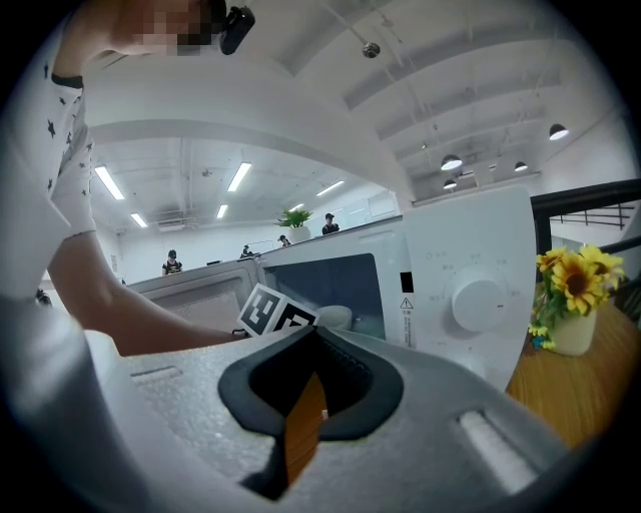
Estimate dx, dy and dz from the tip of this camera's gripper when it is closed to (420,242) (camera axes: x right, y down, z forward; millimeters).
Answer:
(86, -63, 0)

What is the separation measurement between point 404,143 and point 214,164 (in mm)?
4707

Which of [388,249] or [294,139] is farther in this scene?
[294,139]

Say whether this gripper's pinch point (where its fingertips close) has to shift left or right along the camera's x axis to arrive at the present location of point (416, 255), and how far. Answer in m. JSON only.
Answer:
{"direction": "right", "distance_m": 0.086}

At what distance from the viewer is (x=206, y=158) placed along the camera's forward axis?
2.50 meters

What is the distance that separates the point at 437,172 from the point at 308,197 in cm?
457.0

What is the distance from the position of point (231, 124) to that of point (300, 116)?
0.96 metres

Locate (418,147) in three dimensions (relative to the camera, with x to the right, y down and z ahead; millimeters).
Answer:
(2732, -2992, 3248)

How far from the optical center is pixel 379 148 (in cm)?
298.4

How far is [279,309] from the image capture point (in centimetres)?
16.7

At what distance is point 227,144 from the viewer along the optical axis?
2.37m

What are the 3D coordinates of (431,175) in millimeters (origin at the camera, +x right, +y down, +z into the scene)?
(3817, -2729, 4157)

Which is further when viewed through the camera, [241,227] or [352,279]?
[241,227]

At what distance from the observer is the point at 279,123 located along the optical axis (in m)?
1.27

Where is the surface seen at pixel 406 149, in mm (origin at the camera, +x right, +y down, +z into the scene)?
(2404, -2943, 3382)

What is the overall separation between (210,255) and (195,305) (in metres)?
5.46

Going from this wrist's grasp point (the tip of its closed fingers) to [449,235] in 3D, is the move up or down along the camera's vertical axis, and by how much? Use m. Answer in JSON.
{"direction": "up", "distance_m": 0.067}

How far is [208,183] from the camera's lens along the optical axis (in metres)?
3.28

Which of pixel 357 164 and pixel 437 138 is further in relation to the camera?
pixel 437 138

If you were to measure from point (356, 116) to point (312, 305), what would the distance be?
12.047 feet

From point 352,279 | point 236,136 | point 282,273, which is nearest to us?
point 282,273

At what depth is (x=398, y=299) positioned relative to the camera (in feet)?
0.51

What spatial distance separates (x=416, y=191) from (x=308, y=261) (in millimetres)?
5967

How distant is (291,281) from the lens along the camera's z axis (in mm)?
434

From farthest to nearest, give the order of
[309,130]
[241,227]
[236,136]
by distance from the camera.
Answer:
[241,227] → [309,130] → [236,136]

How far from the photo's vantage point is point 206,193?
362.9cm

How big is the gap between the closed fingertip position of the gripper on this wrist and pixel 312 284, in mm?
394
